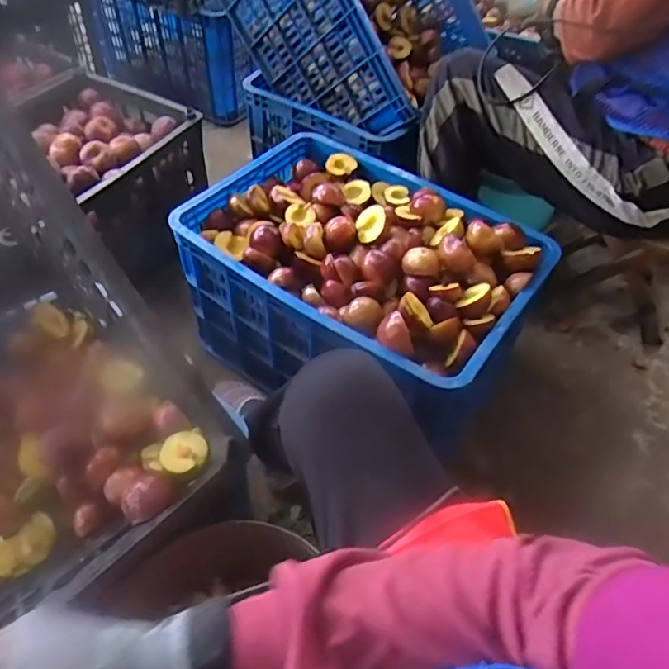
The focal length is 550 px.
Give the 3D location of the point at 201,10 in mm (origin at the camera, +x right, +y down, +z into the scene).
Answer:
(-287, -703, 1198)

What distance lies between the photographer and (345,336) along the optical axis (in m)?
0.75

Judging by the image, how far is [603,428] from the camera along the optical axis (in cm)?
98.1

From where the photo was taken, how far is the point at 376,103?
106.1cm

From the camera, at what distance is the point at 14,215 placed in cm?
71.7

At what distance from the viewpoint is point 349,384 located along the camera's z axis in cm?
49.8

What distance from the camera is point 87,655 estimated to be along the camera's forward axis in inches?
10.88

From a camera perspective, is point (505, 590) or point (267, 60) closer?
point (505, 590)

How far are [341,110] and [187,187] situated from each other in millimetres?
381

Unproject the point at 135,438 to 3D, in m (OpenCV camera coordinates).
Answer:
(-0.223, 0.117, 0.620)

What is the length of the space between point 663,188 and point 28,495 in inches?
39.11

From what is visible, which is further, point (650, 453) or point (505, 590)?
point (650, 453)

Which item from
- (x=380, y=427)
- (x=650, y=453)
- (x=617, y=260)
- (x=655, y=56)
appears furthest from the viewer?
(x=617, y=260)

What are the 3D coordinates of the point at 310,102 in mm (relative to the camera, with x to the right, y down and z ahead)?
(-49, -484, 1154)

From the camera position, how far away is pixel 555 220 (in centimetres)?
116.7

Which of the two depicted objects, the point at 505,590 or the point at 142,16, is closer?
the point at 505,590

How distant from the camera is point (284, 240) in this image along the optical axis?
0.87 m

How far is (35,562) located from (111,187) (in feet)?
2.17

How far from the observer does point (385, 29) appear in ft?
3.91

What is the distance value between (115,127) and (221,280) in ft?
1.56

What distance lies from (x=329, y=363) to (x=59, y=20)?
4.763 feet

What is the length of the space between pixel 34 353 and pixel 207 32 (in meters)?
0.90

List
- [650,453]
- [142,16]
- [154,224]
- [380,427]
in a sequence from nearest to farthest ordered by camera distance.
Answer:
[380,427] → [650,453] → [154,224] → [142,16]
